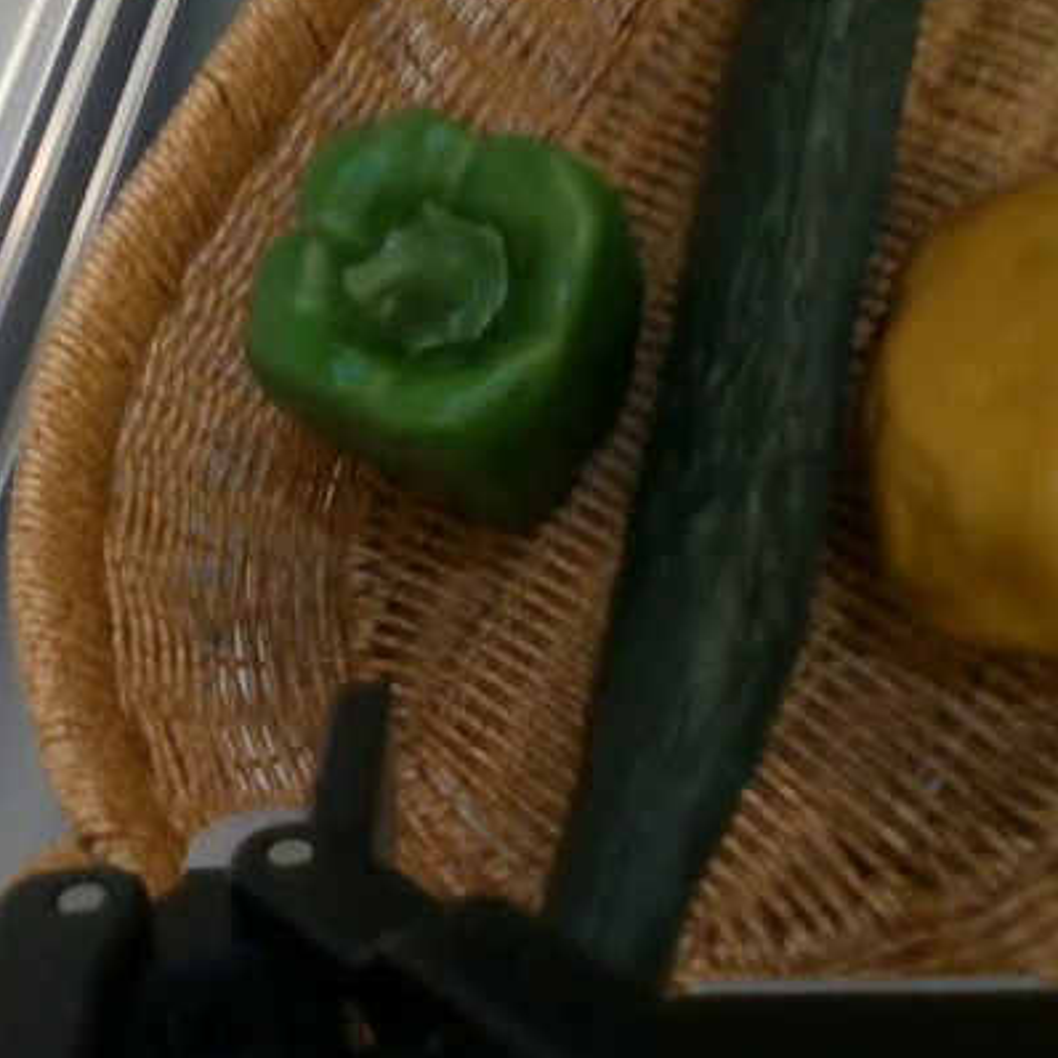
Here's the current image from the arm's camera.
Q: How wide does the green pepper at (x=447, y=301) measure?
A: Maybe 7.4cm.
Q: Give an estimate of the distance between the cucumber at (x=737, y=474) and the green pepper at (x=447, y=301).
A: The distance is about 6.2cm.
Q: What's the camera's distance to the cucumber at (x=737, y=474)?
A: It's about 28.3cm away.
